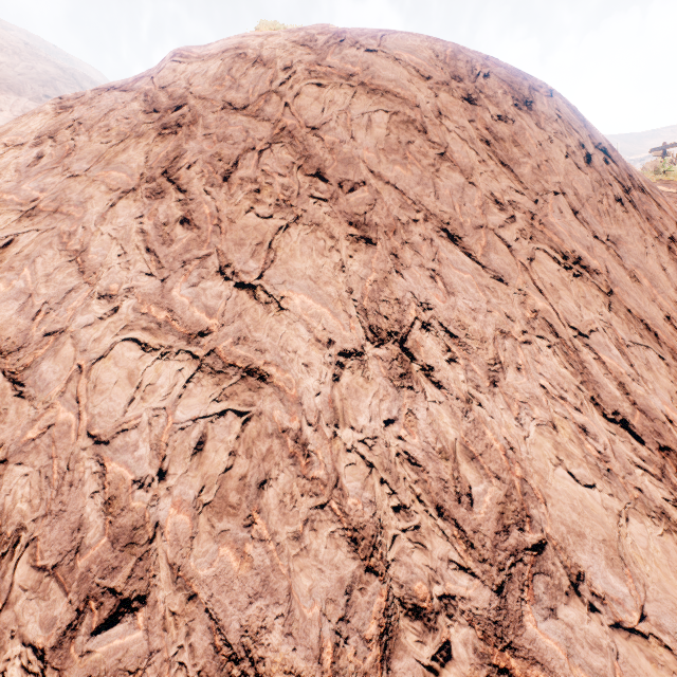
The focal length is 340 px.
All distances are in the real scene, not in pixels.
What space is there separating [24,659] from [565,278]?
5.08 m

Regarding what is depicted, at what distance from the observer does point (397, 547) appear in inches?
85.3

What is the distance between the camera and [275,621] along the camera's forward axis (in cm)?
191

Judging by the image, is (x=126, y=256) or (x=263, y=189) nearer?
(x=126, y=256)

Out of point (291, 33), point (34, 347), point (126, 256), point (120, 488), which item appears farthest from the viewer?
point (291, 33)

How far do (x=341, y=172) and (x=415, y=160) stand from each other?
3.13 feet

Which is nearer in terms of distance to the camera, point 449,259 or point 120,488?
point 120,488

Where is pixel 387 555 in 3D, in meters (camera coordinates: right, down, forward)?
(0.31, 1.37, 2.14)

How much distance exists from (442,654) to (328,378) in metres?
1.82

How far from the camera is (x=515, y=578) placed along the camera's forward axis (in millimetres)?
2125

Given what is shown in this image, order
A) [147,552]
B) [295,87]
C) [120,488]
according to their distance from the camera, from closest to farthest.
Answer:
[147,552]
[120,488]
[295,87]

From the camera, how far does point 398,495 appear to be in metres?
2.34

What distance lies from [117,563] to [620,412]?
3.96 meters

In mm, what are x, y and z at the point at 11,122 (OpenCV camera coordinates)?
(-6362, -4204, 6578)

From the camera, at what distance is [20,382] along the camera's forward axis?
2703 millimetres

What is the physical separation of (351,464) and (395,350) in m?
1.03

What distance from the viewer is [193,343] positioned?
291 centimetres

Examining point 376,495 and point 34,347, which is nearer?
point 376,495

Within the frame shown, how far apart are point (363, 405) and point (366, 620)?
4.31 feet

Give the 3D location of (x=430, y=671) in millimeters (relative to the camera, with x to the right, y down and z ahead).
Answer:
(498, 1809, 1841)

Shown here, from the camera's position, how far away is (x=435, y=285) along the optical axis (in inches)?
132

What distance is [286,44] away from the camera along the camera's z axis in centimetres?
562

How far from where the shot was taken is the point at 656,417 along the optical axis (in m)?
3.04
